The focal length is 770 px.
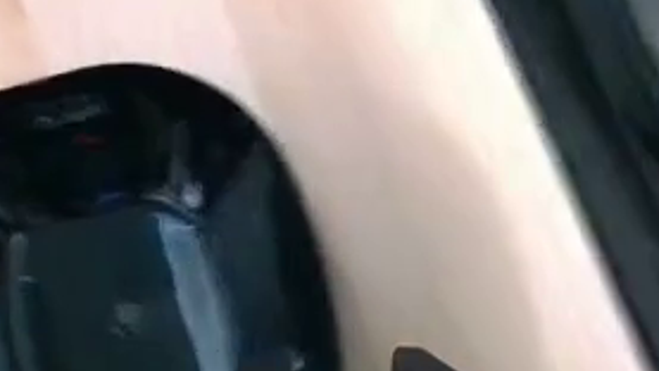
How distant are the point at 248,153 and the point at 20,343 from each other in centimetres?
6.0

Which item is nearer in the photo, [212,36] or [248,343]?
[248,343]

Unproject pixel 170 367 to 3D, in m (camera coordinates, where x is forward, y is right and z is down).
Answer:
(0.149, -0.032, 0.036)

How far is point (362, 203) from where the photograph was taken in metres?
0.160

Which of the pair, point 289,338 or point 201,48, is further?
point 201,48

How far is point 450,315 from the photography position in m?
0.154

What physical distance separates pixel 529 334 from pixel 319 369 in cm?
4.3

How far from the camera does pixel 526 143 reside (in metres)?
0.162

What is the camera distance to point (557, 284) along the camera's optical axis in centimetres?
15.4

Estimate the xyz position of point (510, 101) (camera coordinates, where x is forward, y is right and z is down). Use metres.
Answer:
(0.165, 0.037, -0.017)

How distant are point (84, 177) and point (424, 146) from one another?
7.0 cm

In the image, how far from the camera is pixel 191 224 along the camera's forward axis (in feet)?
0.510

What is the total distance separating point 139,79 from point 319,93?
39mm

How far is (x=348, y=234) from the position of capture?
15.9cm

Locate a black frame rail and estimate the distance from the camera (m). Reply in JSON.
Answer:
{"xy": [562, 84], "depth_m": 0.165}

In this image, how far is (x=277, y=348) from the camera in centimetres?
14.3

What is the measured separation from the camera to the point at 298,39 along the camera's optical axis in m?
0.171
